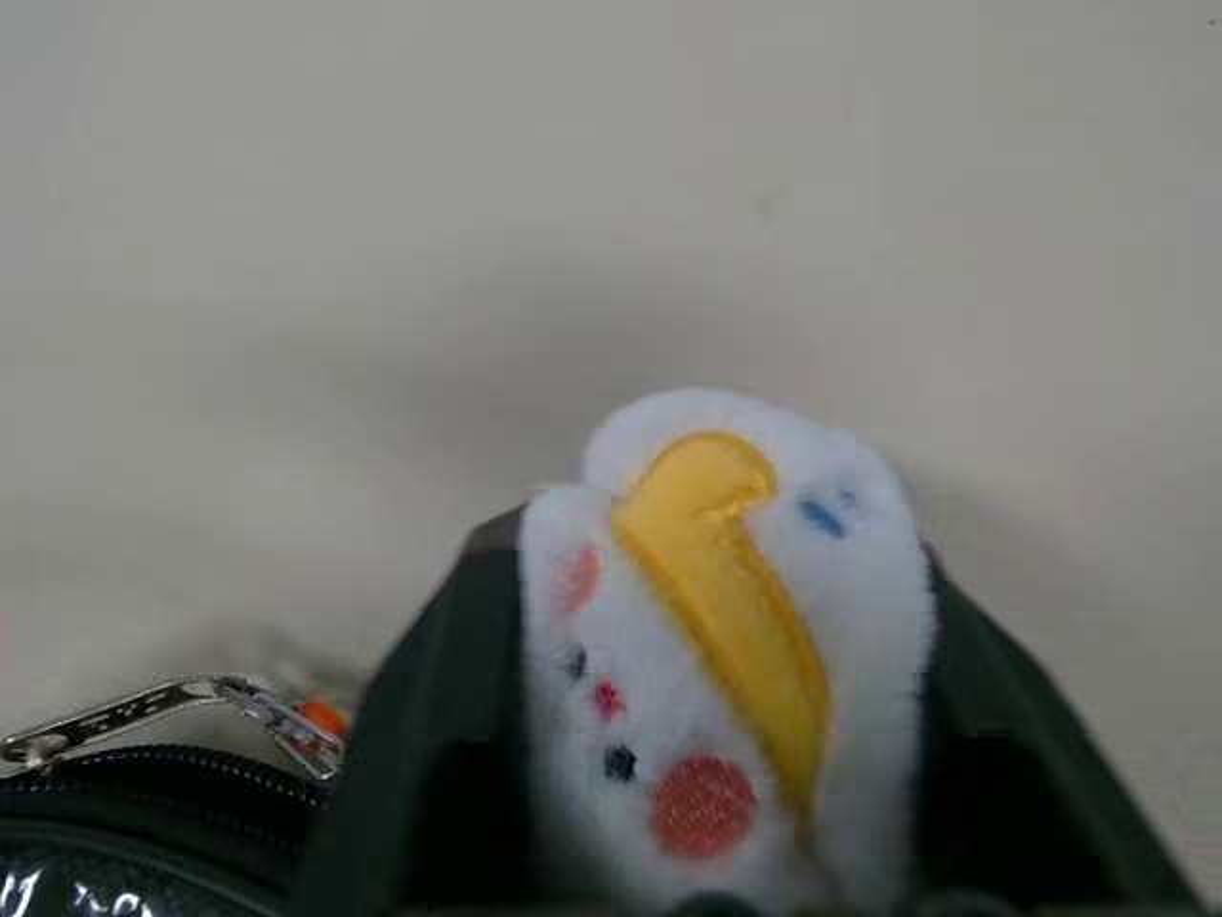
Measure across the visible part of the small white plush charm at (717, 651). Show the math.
True span: about 3.6 cm
Opposite edges: (524, 651), (928, 651)
Span in pixels = 928 - 524 = 404 px
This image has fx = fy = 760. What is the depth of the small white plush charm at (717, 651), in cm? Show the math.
Distance = focal length * true span / span in pixels = 760 * 3.6 / 404 = 6.8 cm
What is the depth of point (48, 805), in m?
0.108
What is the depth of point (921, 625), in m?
0.065
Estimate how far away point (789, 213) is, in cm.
12.9
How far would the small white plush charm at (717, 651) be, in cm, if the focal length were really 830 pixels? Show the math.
Distance = focal length * true span / span in pixels = 830 * 3.6 / 404 = 7.4 cm
